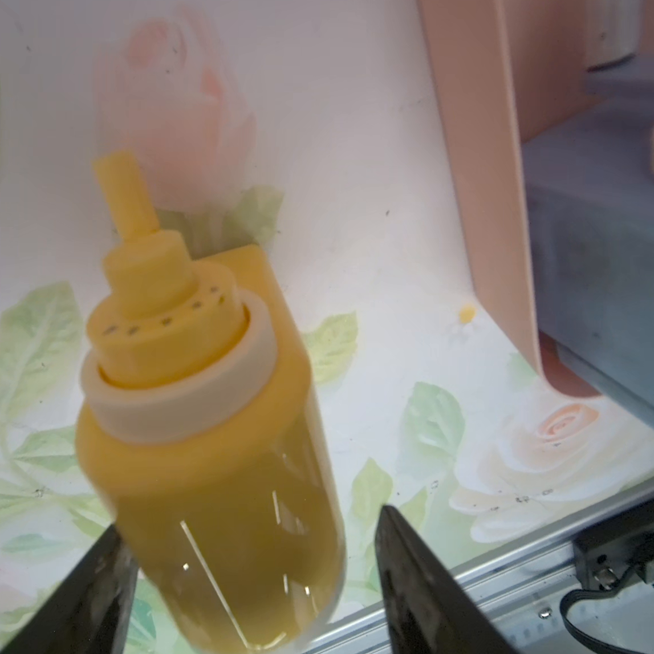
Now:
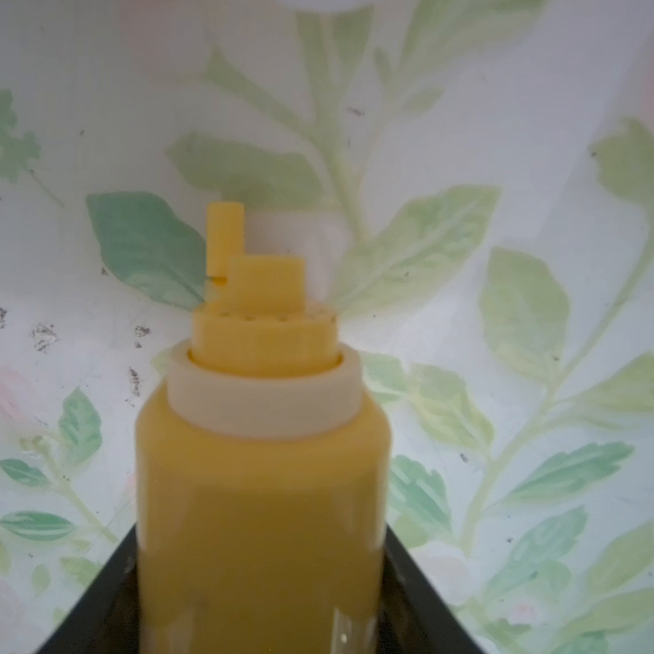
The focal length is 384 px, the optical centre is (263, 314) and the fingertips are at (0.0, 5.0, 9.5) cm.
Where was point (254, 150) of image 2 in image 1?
out of view
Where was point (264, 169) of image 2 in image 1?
out of view
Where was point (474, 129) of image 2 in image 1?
[12, 248]
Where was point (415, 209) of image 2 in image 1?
[12, 318]
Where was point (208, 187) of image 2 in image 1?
out of view
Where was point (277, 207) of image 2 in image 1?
out of view
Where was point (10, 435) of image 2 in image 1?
out of view
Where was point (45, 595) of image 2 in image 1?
out of view
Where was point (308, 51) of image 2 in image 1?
out of view
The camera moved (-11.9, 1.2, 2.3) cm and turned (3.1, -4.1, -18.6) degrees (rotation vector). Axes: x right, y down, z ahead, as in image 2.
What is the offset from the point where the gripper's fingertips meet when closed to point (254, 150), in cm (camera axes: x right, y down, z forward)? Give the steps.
Same point in image 1: out of view, so can't triangulate
Depth ≈ 11.1 cm
Right of the camera ≈ -0.3 cm
Down from the camera ≈ -4.4 cm
From the fingertips = (right, down, depth) - fingertips = (-0.3, -4.4, 11.1) - (0.0, 5.0, 9.5) = (-0.3, -9.4, 1.6) cm
If I closed now, would that point be between the fingertips? no
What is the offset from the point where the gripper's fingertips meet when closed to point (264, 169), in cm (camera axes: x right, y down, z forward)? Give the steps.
Same point in image 1: out of view, so can't triangulate
Depth ≈ 11.3 cm
Right of the camera ≈ 0.0 cm
Down from the camera ≈ -4.0 cm
From the fingertips = (right, down, depth) - fingertips = (0.0, -4.0, 11.3) - (0.0, 5.0, 9.5) = (0.0, -9.0, 1.8) cm
If I closed now, would that point be between the fingertips? no
